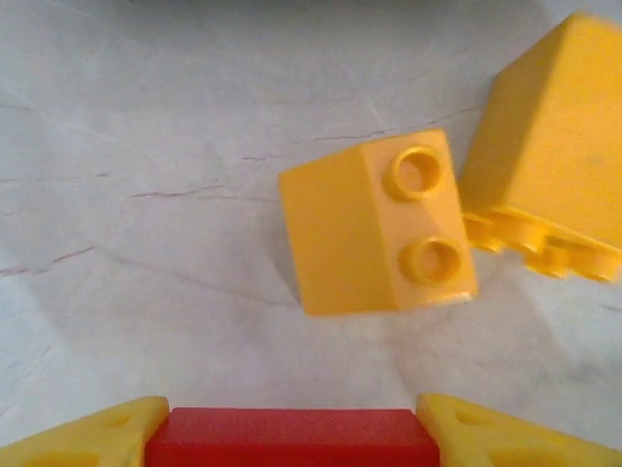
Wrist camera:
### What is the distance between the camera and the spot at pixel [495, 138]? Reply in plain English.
Looking through the camera, the spot at pixel [495, 138] is about 4.0 in away.

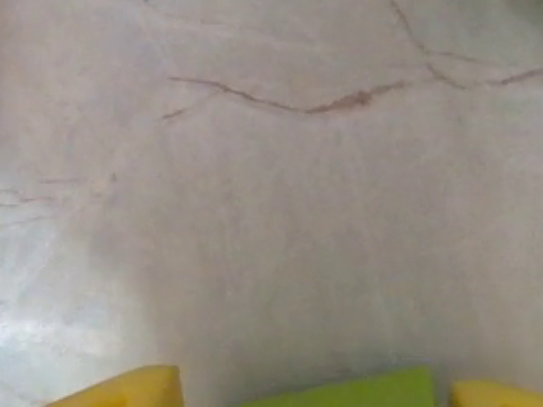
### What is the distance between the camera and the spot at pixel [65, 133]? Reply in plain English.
Looking through the camera, the spot at pixel [65, 133] is about 3.9 in away.

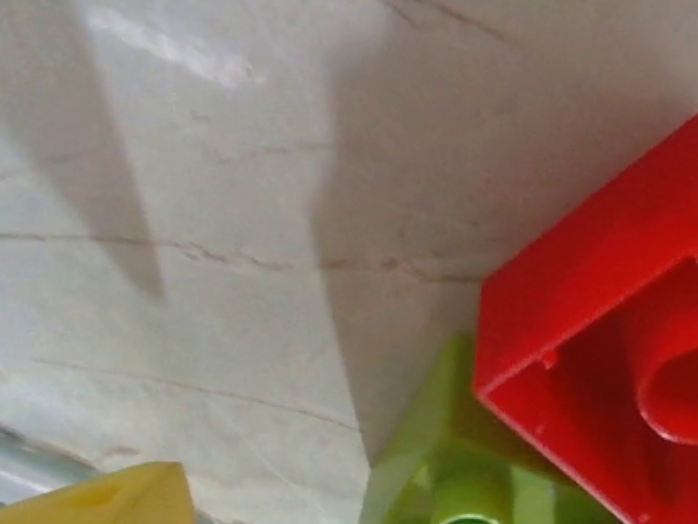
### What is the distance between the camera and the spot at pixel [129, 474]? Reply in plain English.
Looking through the camera, the spot at pixel [129, 474] is about 3.4 in away.

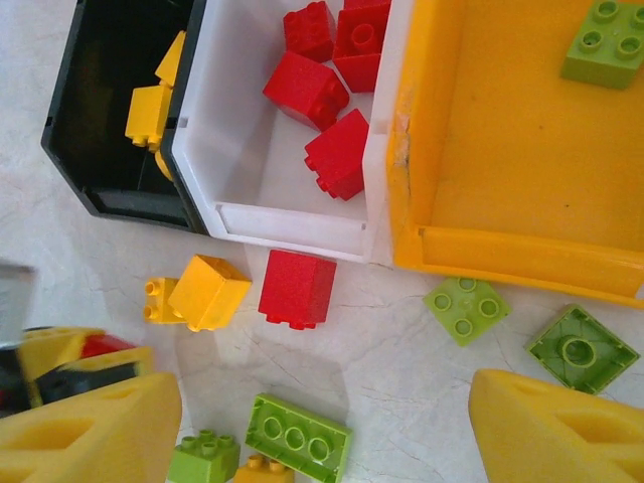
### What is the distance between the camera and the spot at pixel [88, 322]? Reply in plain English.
Looking through the camera, the spot at pixel [88, 322] is about 13.2 in away.

